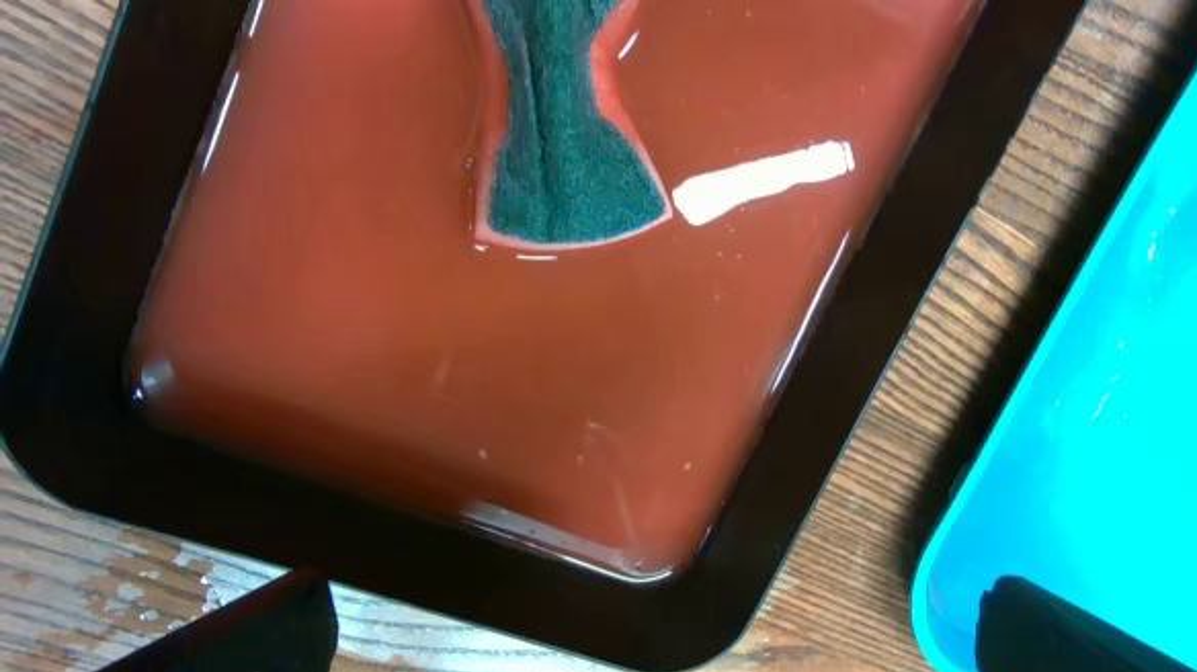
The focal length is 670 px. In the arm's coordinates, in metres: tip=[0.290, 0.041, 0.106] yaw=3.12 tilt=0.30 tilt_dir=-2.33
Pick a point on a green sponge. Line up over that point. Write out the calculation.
Green sponge: at (576, 193)
Spot straight below the gripper: (579, 395)
Offset right in the picture ≈ -0.002 m
Offset up in the picture ≈ 0.059 m
Picture right, in the arm's axes = (cos(yaw), sin(yaw)) = (cos(3.12), sin(3.12)) = (-1.000, 0.022)
Picture up, in the arm's axes = (-sin(yaw), cos(yaw)) = (-0.022, -1.000)
Move = offset right * picture right + offset up * picture up = -0.002 * (-1.000, 0.022) + 0.059 * (-0.022, -1.000) = (0.001, -0.059) m
New position = tip + move = (0.290, 0.041) + (0.001, -0.059) = (0.291, -0.018) m
Distance to move = sqrt(0.001^2 + (-0.059)^2) = 0.059 m
Lined up to begin with (within 0.02 m)? 0.059 >= 0.02, so no
